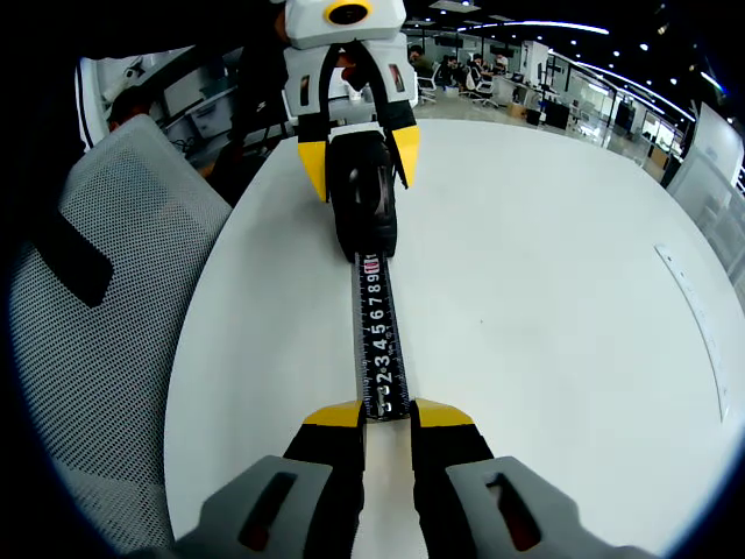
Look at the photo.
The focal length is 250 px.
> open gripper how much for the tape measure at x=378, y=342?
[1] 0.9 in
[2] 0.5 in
[1] 0.9 in
